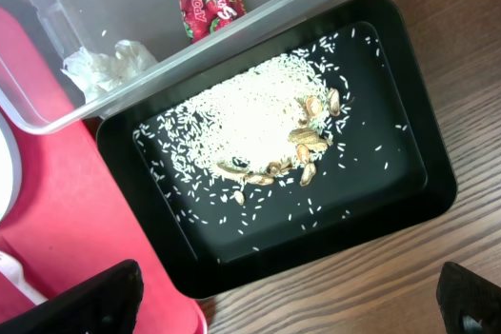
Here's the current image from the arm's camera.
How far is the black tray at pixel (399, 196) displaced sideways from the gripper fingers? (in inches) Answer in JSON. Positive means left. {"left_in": -4.1}
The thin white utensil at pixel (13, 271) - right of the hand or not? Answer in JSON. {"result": false}
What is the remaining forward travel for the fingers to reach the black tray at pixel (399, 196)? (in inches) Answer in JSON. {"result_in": 7.3}
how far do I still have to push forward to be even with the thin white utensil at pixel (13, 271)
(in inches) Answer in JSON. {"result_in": 7.2}
